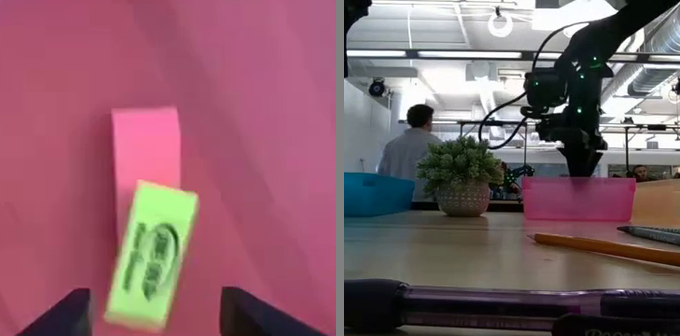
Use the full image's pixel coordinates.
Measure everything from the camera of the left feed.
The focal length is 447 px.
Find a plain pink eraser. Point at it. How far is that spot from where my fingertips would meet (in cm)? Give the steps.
Where the fingertips would meet: pixel (161, 306), depth ≈ 10.9 cm
Plain pink eraser: pixel (145, 145), depth ≈ 14.6 cm
Ahead = object depth - fingertip depth = 14.6 - 10.9 = 3.7 cm
Right of the fingertips ≈ -0.1 cm
Down from the fingertips ≈ -4.6 cm
Straight-line distance = sqrt(ahead^2 + right^2 + down^2) = sqrt(3.7^2 + (-0.1)^2 + (-4.6)^2) = 5.9 cm
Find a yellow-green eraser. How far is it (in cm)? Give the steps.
Pixel: (152, 257)
Opposite edges: (134, 328), (169, 187)
Size in pixels = sqrt((169 - 134)^2 + (328 - 187)^2) = 145 px
Actual size ≈ 4.8 cm
Distance = focal length * actual size / size in pixels = 447 * 4.8 / 145 = 14.8 cm
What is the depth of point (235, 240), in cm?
16.4
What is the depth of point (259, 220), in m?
0.163
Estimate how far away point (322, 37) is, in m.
0.149
